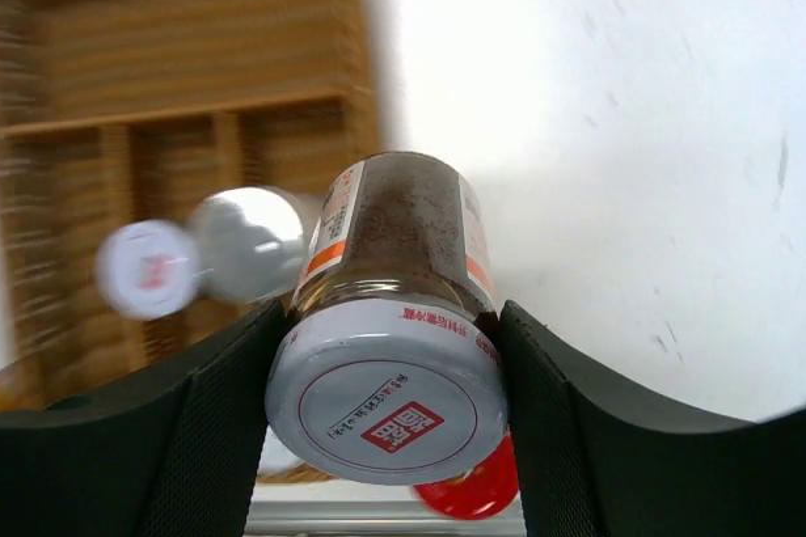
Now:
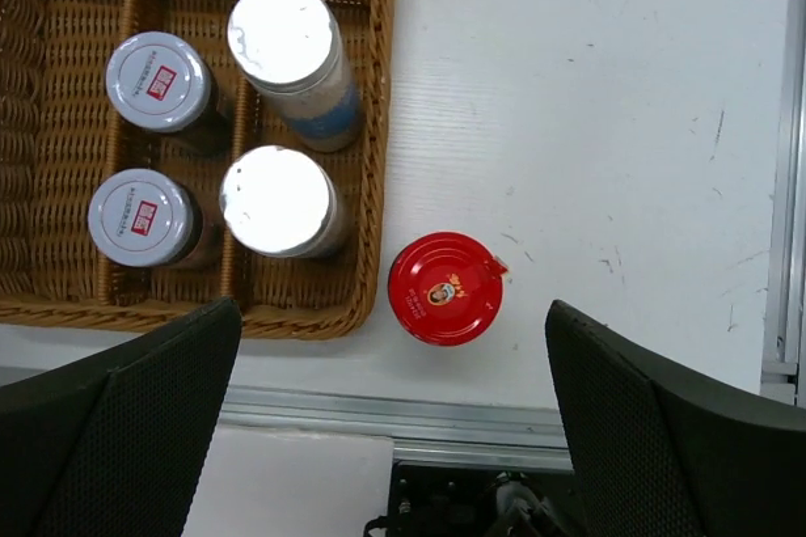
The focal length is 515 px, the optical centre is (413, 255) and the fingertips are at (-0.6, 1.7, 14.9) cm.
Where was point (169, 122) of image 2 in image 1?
[167, 309]
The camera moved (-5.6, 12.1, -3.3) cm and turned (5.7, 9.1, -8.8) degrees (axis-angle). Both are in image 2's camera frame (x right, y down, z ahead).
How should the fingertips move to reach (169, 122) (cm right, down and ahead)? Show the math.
In image 1: (167, 309)
Lens distortion: small
Without the rotation = (167, 309) rotated by (-5.7, -9.1, 8.8) degrees = (43, 320)
Disparity in y = 320 − 122 = 198 px
Pixels from centre = 320 − 255 = 65 px
Depth = (focal length × move down − pixels from centre × move ahead) / disparity = (515 × 12.1 − 65 × (-3.3)) / 198 = (6231.5 − (-214.5)) / 198 = 6446 / 198 = 32.6 cm
Right of the camera = (x − centre x) × depth / focal length = (169 − 413) × 32.6 / 515 = -15.4 cm
Down from the camera = (y − centre y) × depth / focal length = (122 − 255) × 32.6 / 515 = -8.4 cm
Offset = (right, down, depth) − fingertips = (-15.4, -8.4, 32.6) − (-0.6, 1.7, 14.9) = (-14.8, -10.1, 17.7) cm
Between the fingers? no
